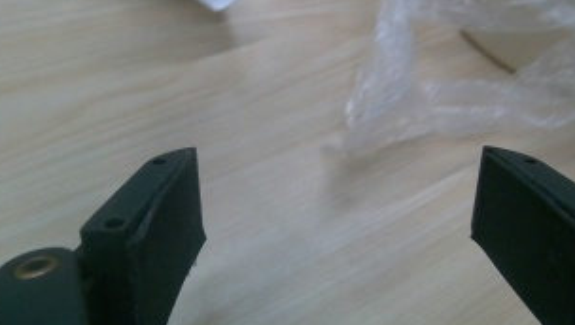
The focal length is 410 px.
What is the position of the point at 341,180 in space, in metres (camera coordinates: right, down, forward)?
(0.022, 0.007, 0.169)

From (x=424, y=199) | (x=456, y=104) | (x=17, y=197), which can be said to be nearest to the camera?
(x=17, y=197)

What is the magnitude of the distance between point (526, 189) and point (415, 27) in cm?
16.8

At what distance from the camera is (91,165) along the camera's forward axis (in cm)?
15.8

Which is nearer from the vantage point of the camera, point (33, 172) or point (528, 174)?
point (528, 174)

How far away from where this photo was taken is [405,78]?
0.668 feet

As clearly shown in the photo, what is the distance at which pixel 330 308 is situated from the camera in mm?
143

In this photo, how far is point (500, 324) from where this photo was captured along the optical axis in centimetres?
14.7

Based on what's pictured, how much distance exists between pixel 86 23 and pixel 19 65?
35 millimetres

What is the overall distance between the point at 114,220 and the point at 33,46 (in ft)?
0.500

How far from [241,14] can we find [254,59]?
1.27 inches

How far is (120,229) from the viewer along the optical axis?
67 mm

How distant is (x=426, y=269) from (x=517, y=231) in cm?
7.5

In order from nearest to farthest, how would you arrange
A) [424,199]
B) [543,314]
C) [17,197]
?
1. [543,314]
2. [17,197]
3. [424,199]

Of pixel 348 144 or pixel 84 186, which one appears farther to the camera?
pixel 348 144

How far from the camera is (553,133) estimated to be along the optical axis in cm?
20.0

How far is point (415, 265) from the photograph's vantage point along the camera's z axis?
0.154 metres

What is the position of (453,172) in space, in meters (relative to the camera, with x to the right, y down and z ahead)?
(0.073, 0.005, 0.178)

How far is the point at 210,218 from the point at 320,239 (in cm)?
4.2

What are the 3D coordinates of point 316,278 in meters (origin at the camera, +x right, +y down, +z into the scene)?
(0.011, 0.041, 0.147)

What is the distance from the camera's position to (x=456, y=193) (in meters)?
0.173

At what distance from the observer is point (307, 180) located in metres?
0.167

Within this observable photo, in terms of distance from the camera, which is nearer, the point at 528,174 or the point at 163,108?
the point at 528,174
